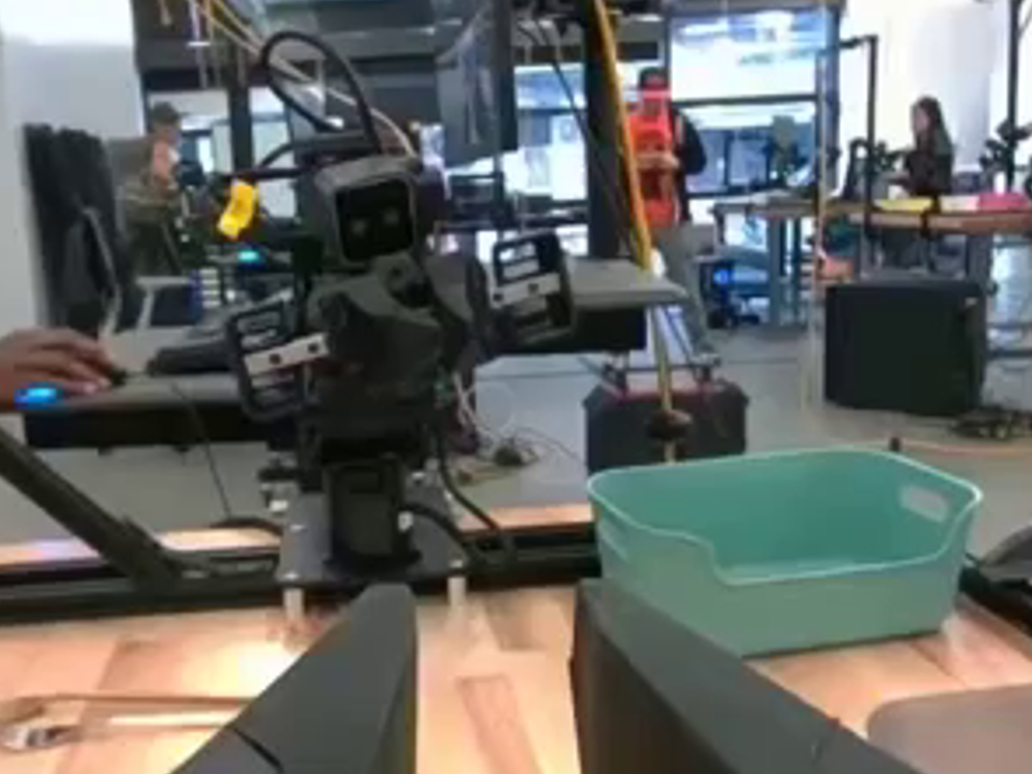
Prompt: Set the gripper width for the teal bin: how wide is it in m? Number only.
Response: 0.198

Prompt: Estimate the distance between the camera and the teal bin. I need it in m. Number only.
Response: 0.742

